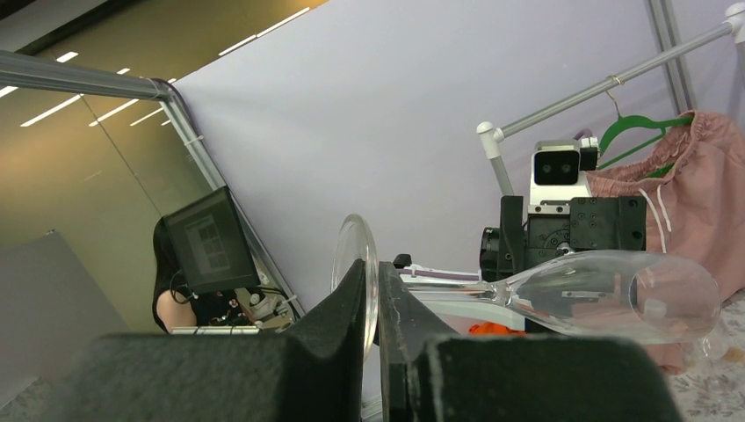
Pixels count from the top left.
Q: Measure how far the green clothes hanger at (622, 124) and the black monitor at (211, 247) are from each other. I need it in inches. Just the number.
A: 33.5
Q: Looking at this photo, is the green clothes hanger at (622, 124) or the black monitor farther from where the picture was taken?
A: black monitor
